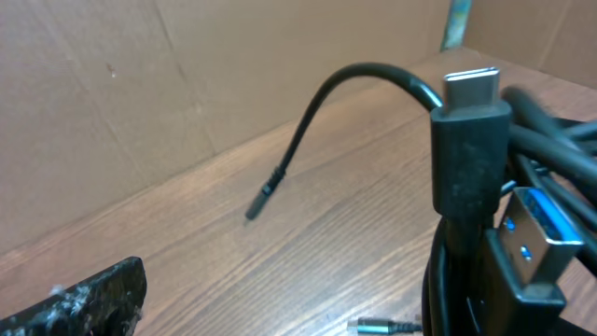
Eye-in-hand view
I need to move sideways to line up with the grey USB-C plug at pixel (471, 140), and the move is 3.9 centimeters to the right.
